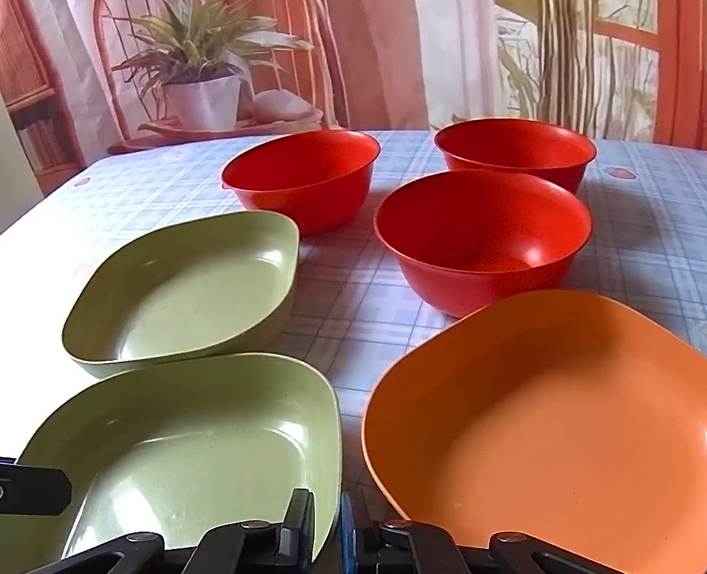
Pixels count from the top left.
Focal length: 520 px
Operator: Would you say pixel (208,295) lies more than 200 millimetres from where the camera is?
Robot: Yes.
Operator: Is pixel (90,423) nearer the camera than pixel (175,286), or is it the reverse?
Robot: Pretty sure it's pixel (90,423).
Operator: Checking: how far is pixel (538,495) from my camera right now? Report lengths in millimetres.
Robot: Pixel (538,495) sits about 190 millimetres away.
Operator: Is it pixel (589,449) or pixel (702,326) that's farther from the camera?
Robot: Pixel (702,326) is farther.
